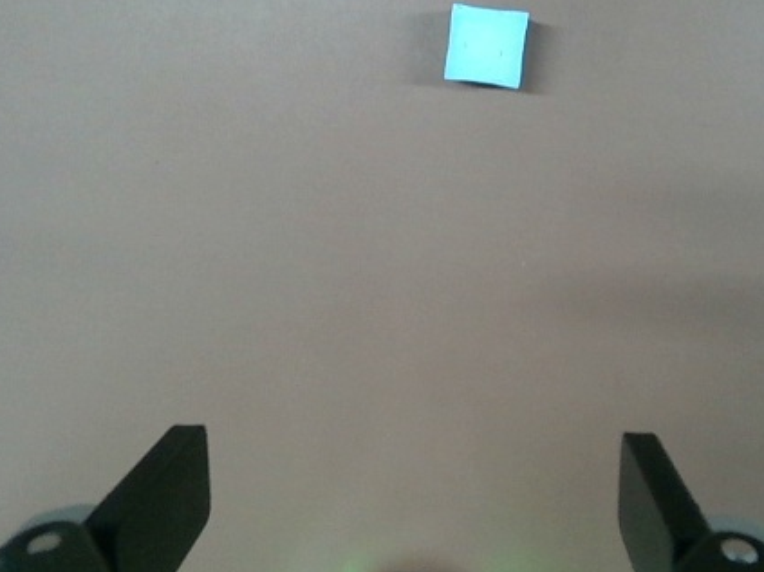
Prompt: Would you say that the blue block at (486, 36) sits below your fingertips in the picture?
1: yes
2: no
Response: 2

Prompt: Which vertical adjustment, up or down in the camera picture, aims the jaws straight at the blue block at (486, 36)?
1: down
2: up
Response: 2

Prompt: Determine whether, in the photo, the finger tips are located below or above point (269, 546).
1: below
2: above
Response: 2

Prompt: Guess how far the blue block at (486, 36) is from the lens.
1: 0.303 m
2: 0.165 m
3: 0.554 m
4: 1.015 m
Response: 3

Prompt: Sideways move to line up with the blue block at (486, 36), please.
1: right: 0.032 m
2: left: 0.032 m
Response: 1

